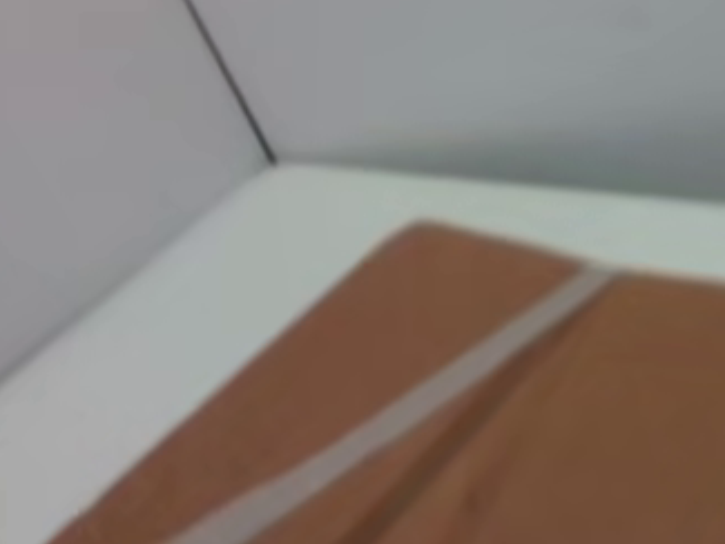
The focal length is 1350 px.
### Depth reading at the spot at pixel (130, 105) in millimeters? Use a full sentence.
The distance from the camera to the spot at pixel (130, 105) is 885mm.

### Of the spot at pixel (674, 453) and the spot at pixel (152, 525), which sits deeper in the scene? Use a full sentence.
Of the two, the spot at pixel (674, 453) and the spot at pixel (152, 525), the farther is the spot at pixel (152, 525).

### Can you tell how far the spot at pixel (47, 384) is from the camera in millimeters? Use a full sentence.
The distance between the lens and the spot at pixel (47, 384) is 796mm.

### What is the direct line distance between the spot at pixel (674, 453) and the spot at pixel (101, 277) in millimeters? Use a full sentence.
The vector from the spot at pixel (674, 453) to the spot at pixel (101, 277) has a length of 634mm.

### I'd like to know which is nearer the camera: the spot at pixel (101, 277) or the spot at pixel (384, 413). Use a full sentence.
Comparing how far the spot at pixel (101, 277) and the spot at pixel (384, 413) are from the camera, the nearer is the spot at pixel (384, 413).

